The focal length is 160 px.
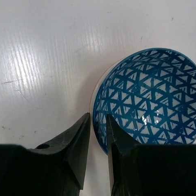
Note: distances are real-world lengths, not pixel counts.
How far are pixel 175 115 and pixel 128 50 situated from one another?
103 mm

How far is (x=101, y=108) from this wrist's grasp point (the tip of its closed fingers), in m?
0.038

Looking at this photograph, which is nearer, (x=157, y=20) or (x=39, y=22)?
(x=39, y=22)

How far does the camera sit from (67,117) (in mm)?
206

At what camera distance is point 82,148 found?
10.1cm

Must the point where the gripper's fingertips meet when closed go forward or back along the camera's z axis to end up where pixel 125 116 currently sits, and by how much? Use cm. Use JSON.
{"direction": "forward", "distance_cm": 5.3}

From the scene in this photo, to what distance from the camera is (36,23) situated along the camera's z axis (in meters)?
0.193

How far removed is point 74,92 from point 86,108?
1.00 inches

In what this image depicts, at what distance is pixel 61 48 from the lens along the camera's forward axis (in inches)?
7.85

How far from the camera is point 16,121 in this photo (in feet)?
0.642

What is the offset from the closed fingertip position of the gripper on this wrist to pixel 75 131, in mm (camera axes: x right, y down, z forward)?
(-13, 3, -52)

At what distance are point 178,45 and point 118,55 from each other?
0.302 feet

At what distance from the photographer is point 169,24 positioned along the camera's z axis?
0.728 feet

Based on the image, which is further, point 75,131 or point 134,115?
point 134,115

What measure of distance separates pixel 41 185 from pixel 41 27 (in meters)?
0.191

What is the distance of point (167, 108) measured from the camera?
20.3 centimetres

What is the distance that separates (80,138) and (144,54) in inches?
4.42

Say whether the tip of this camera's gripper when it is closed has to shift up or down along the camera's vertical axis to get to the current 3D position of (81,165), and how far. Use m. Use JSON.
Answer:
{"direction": "down", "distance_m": 0.024}

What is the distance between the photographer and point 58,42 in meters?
0.198

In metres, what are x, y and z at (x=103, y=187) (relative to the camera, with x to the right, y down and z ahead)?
(0.008, 0.122, 0.217)

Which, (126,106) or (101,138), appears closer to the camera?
(101,138)

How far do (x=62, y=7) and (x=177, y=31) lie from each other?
0.530ft

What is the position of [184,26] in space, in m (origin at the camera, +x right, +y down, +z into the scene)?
(0.125, -0.103, 0.226)

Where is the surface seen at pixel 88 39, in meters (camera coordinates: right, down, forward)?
(-0.012, -0.075, 0.204)

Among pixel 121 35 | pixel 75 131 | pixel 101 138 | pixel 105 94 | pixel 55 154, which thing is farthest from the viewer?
pixel 121 35

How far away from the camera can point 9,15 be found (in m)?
0.188

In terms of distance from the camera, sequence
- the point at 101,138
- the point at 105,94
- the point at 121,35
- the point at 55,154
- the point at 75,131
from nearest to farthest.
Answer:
the point at 55,154, the point at 75,131, the point at 101,138, the point at 105,94, the point at 121,35
